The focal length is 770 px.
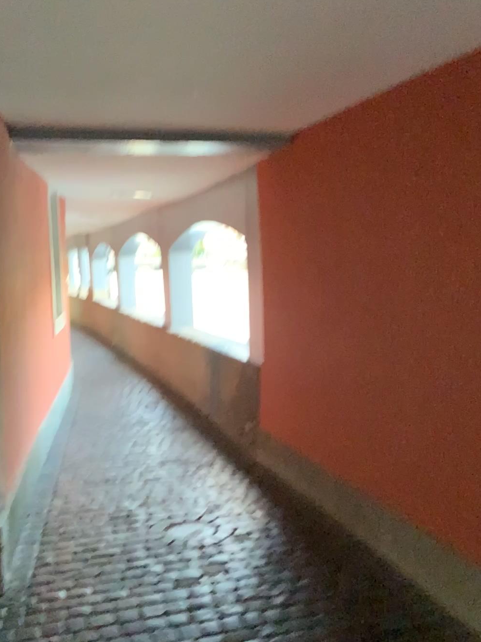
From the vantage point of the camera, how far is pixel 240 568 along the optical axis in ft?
11.2

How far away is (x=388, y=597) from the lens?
10.3ft

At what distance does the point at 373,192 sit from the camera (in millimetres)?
3493

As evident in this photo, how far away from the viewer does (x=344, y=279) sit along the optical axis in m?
3.83

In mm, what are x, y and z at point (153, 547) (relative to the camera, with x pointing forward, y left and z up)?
(3673, 413, -1074)

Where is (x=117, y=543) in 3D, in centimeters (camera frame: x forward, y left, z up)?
(373, 59, -107)

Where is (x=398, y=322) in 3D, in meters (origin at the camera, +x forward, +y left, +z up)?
(3.33, -0.69, -0.01)

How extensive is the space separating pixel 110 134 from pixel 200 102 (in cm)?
76

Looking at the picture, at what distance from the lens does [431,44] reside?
2552 millimetres

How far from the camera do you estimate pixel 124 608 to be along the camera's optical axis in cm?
307

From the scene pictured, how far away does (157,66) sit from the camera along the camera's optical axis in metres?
2.69

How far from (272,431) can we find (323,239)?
4.88ft

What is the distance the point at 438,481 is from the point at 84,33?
2.11 meters

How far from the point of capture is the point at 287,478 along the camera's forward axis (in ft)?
15.3

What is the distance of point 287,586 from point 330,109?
7.06ft

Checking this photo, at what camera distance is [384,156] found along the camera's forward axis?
338cm

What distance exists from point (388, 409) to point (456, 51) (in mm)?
1550
